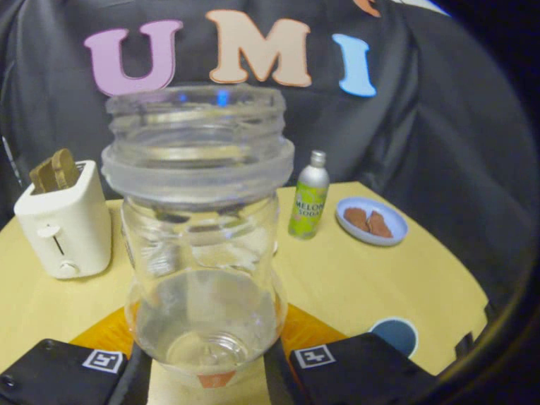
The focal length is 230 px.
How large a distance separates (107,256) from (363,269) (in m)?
0.470

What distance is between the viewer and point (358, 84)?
732 millimetres

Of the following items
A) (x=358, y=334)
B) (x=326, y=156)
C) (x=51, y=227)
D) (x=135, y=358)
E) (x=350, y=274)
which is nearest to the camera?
(x=135, y=358)

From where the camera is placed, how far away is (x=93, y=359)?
4.5 centimetres

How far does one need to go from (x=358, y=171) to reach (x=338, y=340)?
3.007 feet

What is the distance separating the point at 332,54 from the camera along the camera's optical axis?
652 mm

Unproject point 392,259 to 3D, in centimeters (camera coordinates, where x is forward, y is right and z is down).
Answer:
(44.0, 27.7, 13.4)

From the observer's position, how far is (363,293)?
0.350 meters

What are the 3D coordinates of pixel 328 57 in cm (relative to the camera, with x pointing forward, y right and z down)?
(65.5, 25.5, -58.1)

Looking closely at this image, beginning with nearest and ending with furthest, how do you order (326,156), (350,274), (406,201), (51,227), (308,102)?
(51,227), (350,274), (308,102), (326,156), (406,201)

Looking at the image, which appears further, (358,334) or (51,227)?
(358,334)

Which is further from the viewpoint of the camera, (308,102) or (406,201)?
(406,201)

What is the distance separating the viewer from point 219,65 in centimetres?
56.8

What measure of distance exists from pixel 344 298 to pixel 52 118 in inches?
36.48

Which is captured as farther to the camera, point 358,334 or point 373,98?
point 373,98

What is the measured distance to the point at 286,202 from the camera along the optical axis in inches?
24.63

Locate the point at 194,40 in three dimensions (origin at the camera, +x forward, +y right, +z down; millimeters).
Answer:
(498, -177, -558)

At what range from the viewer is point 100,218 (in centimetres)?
31.7

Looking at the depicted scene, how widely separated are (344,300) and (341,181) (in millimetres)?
654

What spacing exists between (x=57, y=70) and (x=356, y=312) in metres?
1.020

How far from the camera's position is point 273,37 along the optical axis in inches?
22.22

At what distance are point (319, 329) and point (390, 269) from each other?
1.305 feet

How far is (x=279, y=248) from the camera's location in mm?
443
